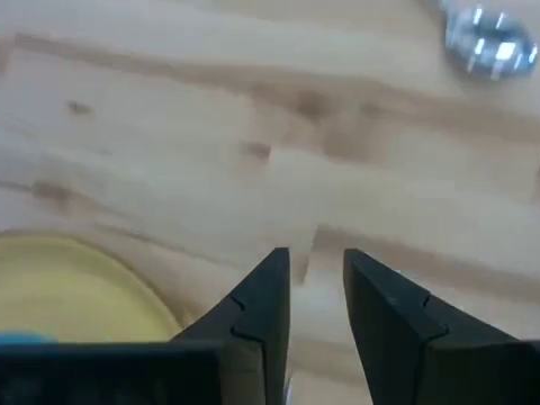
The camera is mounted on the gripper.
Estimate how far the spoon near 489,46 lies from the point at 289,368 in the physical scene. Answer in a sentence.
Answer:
From the point at 289,368 to the spoon near 489,46 it is 28.1 centimeters.
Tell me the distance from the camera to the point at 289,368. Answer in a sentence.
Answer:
The point at 289,368 lies at roughly 27.2 centimeters from the camera.
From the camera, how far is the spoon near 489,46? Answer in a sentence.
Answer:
Relative to the camera, the spoon near 489,46 sits at a depth of 25.9 centimeters.
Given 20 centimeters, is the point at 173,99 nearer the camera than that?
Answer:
No.
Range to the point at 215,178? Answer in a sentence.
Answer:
Judging by eye, the point at 215,178 is 28.3 centimeters from the camera.
